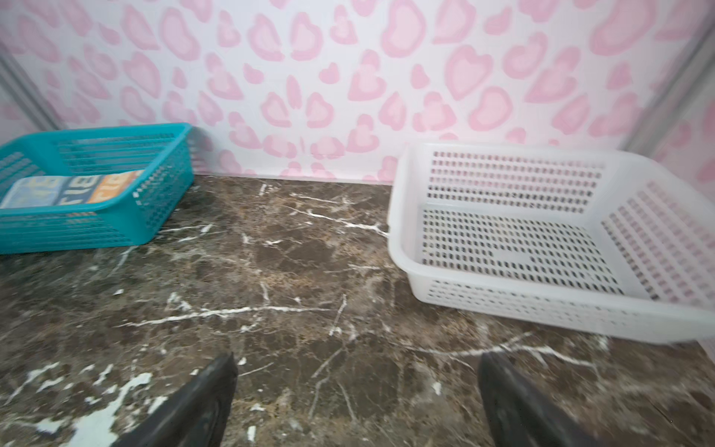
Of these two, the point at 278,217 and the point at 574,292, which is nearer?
the point at 574,292

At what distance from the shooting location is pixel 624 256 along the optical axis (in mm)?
343

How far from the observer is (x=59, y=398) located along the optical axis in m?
0.269

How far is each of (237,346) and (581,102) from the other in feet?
2.017

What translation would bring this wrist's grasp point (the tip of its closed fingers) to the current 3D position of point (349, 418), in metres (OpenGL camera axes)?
(-0.006, -0.128, -0.152)

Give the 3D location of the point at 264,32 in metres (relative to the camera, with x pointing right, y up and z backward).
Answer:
(-0.152, 0.299, -0.416)

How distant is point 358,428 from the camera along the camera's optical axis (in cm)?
24.1

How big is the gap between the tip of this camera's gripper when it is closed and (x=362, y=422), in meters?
0.198

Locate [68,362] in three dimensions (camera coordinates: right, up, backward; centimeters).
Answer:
(-34.0, -15.2, -29.4)

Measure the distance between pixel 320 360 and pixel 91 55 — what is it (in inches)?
26.66

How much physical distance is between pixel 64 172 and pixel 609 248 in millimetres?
1031

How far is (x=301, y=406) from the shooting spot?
255mm

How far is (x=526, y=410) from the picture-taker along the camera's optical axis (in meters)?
0.068

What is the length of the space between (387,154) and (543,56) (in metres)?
0.279

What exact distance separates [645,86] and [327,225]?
53.6 centimetres

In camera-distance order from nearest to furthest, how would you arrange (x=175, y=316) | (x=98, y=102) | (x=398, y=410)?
1. (x=398, y=410)
2. (x=175, y=316)
3. (x=98, y=102)

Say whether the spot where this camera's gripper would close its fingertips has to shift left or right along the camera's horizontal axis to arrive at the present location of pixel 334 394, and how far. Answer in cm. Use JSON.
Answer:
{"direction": "left", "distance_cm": 2.1}

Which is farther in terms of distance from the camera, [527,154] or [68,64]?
[68,64]

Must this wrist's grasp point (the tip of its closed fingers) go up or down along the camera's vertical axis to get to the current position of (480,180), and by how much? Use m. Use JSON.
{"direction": "up", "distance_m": 0.118}

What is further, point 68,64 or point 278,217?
point 68,64

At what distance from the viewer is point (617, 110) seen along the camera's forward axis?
1.336 ft

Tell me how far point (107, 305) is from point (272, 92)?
0.407 metres

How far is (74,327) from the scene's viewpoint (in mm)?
325

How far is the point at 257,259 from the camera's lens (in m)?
0.391

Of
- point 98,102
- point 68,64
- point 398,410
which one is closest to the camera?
point 398,410

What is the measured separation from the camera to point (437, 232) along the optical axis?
411 millimetres

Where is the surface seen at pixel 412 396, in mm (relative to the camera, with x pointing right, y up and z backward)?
(58, -165, -257)
